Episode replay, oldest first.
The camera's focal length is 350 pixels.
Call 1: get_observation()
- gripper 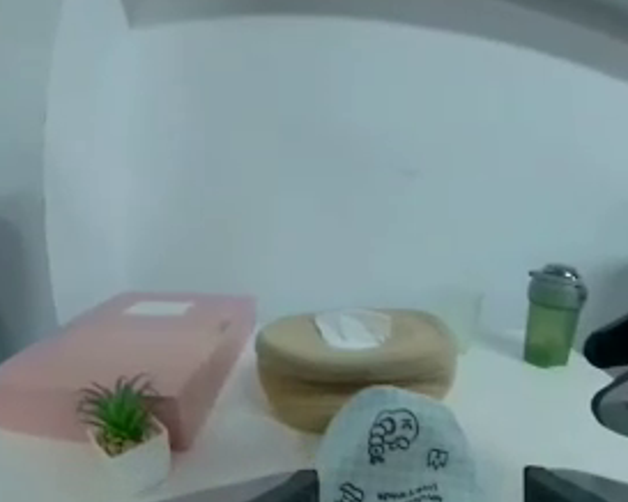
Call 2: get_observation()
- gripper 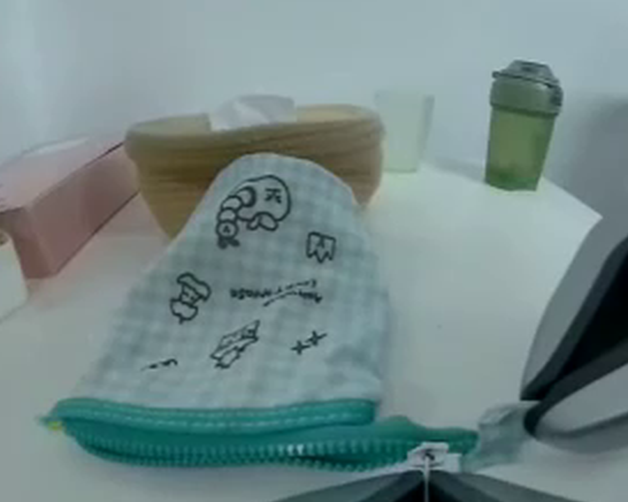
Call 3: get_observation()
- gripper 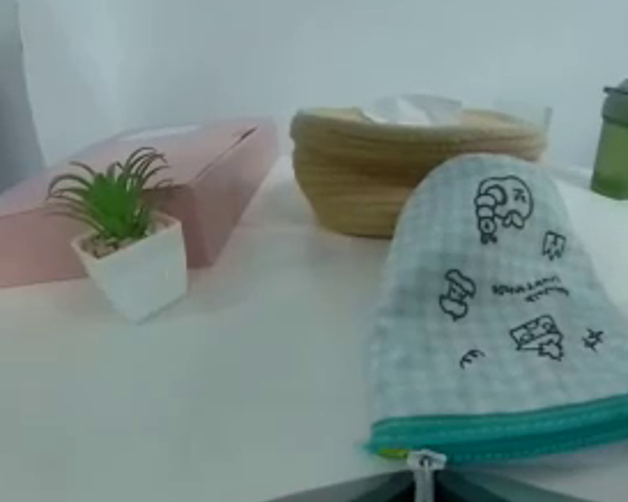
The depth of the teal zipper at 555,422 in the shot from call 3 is 9.2 centimetres.
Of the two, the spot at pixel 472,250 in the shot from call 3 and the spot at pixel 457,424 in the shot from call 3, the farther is the spot at pixel 472,250 in the shot from call 3.
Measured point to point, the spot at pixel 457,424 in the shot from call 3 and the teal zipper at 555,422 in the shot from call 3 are 3.7 centimetres apart.
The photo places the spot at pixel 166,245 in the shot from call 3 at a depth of 20.1 centimetres.
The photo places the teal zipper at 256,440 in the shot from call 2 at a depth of 11.2 centimetres.
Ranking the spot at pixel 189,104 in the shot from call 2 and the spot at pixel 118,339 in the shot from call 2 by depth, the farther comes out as the spot at pixel 189,104 in the shot from call 2.
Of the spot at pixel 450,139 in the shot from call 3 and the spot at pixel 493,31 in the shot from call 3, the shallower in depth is the spot at pixel 450,139 in the shot from call 3.
